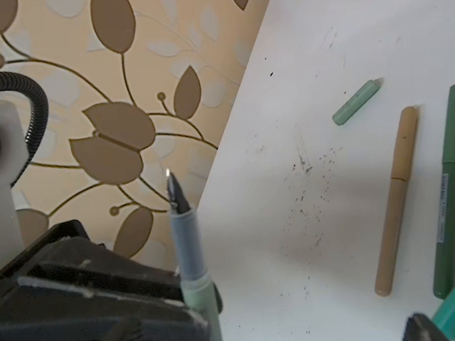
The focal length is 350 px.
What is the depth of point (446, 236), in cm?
21.9
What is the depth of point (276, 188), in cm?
42.7
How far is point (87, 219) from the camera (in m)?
0.644
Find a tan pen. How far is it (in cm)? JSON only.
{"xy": [407, 120], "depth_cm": 28.0}
